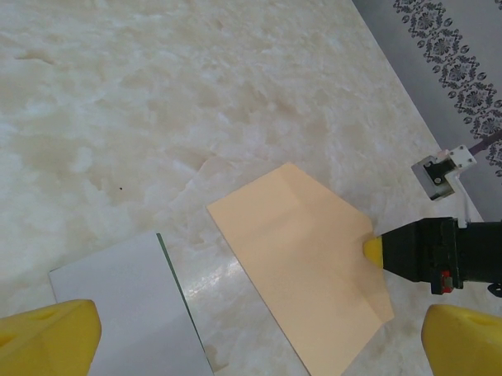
Input: Put a dot at the midpoint of the envelope near (297, 256) and the letter near (125, 317): is the envelope near (297, 256) to the dot's left or right?
Options: left | right
Output: right
Input: On the horizontal interval spanning the centers of the envelope near (297, 256) and the letter near (125, 317), which end, right or left, is the letter near (125, 317) at?
Options: left | right
Output: left
Input: If you pan a magnifier upward starting at the photo's bottom edge, which of the letter near (125, 317) or the envelope near (297, 256) does it pass over first?
Options: the letter | the envelope
Output: the letter
